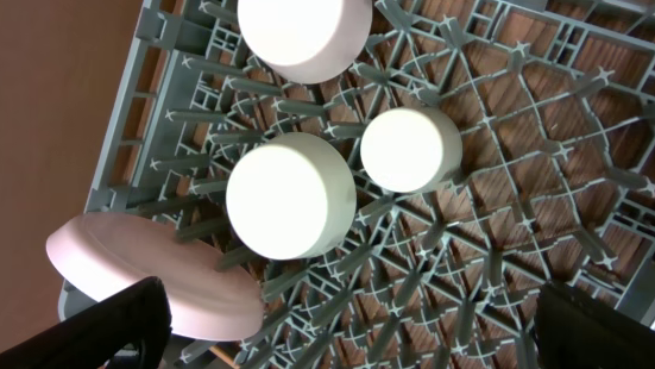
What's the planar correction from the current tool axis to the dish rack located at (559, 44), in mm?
right 173 / up 24
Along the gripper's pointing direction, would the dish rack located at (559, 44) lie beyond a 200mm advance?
Yes
